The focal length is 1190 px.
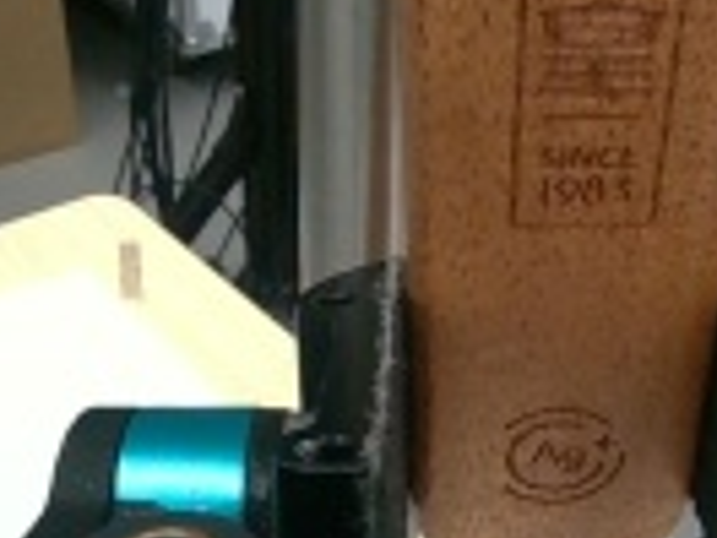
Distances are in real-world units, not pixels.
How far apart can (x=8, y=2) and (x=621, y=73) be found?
206.1cm

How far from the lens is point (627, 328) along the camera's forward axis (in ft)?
0.296

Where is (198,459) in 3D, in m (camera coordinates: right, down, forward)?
(-0.011, 0.013, 0.082)

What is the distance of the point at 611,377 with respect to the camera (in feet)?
0.302

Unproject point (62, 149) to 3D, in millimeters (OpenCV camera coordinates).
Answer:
(-530, -214, 2182)

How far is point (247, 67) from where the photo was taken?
1.523 meters

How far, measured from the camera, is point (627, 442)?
3.72 inches

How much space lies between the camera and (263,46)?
148.3 centimetres

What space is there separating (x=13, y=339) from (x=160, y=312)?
0.082 metres

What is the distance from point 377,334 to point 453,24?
0.023 metres

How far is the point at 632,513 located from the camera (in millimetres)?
97

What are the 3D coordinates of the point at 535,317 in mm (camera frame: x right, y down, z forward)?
(14, 4, 90)

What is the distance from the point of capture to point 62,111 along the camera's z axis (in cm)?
214.8

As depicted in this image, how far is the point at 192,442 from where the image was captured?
0.083 metres

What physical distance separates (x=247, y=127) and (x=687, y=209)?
59.42 inches

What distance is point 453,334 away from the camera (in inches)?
3.57
